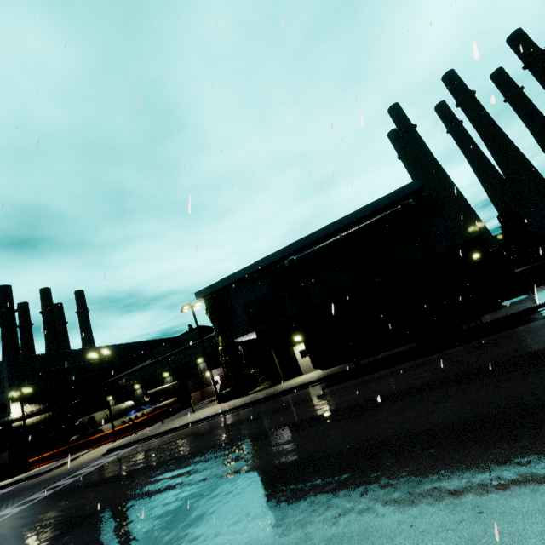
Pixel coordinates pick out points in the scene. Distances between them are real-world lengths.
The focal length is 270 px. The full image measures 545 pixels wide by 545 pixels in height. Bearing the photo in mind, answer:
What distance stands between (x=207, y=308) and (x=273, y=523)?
22.8 meters

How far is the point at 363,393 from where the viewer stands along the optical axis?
11445 mm

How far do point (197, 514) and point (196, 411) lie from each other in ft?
80.8

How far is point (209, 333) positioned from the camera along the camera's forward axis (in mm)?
43188

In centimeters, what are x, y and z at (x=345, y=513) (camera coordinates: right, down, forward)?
(123, 407, 460)

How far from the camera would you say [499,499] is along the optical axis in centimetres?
371

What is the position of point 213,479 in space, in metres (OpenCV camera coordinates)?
(-1.82, 6.37, 8.38)

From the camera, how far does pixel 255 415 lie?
15.5m

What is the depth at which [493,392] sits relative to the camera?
22.9 ft

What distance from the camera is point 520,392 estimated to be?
251 inches

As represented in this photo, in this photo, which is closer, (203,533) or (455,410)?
(203,533)

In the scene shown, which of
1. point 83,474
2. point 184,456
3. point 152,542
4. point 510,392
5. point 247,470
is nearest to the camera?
point 152,542

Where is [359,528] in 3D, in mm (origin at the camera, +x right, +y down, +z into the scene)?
(1331, 3903, 4156)

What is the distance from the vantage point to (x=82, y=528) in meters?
8.57

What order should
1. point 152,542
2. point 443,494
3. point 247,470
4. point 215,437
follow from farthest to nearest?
1. point 215,437
2. point 247,470
3. point 152,542
4. point 443,494

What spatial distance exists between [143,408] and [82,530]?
3141 centimetres

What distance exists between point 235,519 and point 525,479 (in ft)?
17.3

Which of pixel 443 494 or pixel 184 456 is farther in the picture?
pixel 184 456

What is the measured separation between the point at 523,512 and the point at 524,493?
0.37m

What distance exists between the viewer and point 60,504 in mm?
12539

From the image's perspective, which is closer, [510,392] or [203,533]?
[203,533]

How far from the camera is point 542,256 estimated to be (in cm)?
2822

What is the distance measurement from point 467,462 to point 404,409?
3538 mm
